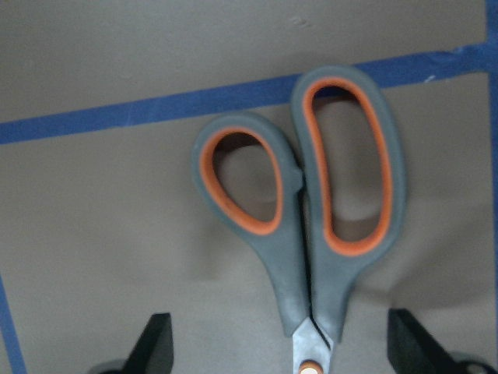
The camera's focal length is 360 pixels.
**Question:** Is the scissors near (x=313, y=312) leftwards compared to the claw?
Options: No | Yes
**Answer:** No

